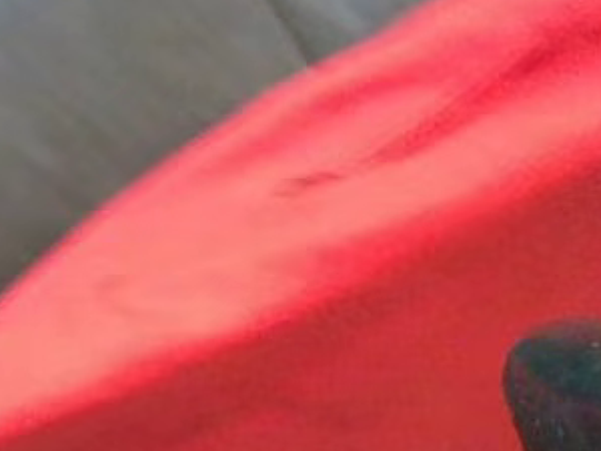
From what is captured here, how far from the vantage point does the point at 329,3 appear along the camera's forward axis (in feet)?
1.77

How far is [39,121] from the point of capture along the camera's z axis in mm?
444

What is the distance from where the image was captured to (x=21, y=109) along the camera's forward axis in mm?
442

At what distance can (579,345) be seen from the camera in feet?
0.31

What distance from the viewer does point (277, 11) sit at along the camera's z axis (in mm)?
534
